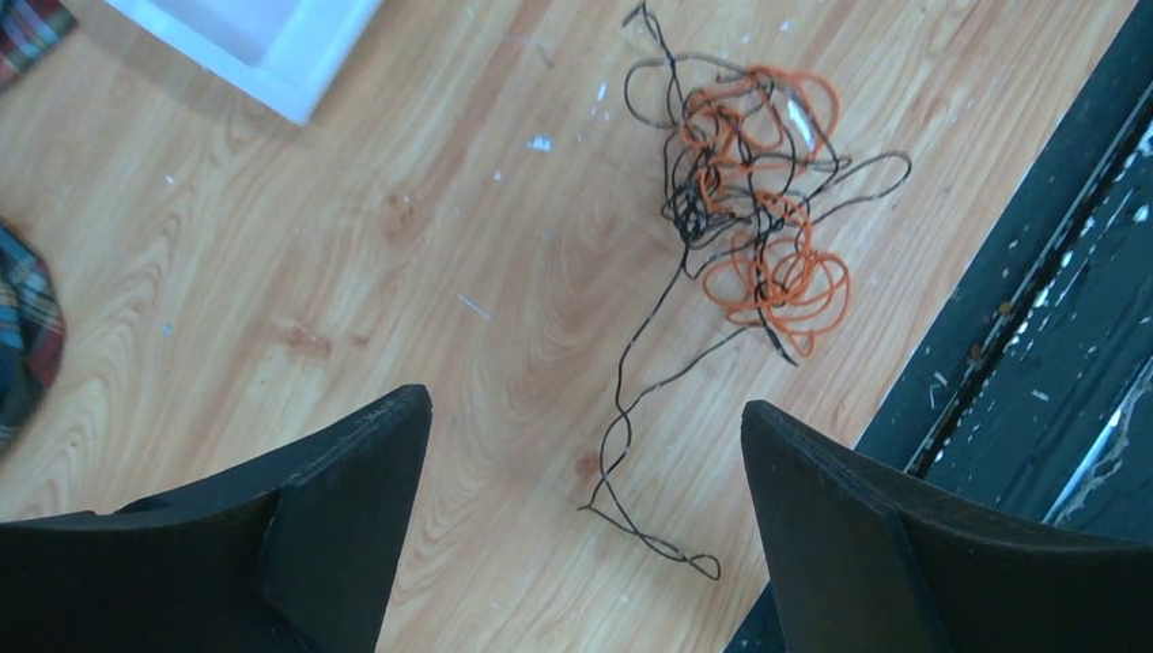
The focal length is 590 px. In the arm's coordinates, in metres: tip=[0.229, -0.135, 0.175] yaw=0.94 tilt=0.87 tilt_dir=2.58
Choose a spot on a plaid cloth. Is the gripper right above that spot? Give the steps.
Plaid cloth: at (30, 309)
Going straight down, the gripper lands at: (611, 367)
Offset right in the image ≈ -0.318 m
Offset up in the image ≈ 0.024 m
Image right, in the arm's axes = (cos(yaw), sin(yaw)) = (cos(0.94), sin(0.94)) = (0.590, 0.808)
Image up, in the arm's axes = (-sin(yaw), cos(yaw)) = (-0.808, 0.590)
Move = offset right · image right + offset up · image up = -0.318 · (0.590, 0.808) + 0.024 · (-0.808, 0.590) = (-0.207, -0.243) m
Goal = tip + move = (0.229, -0.135) + (-0.207, -0.243) = (0.022, -0.378) m
Length of the move = √((-0.207)² + (-0.243)²) = 0.319 m
Lined up (within 0.02 m)? 0.319 ≥ 0.02, so no
